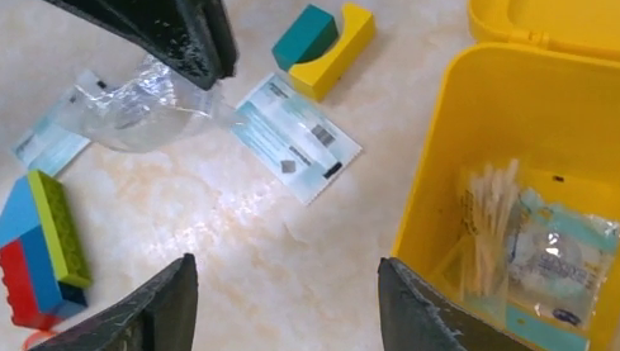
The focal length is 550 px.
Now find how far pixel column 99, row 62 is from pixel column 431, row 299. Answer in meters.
Around 0.452 m, point to point.
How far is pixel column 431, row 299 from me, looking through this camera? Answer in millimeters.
I'd say 111 mm.
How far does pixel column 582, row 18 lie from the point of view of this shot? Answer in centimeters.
Roughly 32.5 cm from the viewpoint.
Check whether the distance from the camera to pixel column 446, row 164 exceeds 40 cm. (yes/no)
no
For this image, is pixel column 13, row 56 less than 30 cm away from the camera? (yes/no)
no
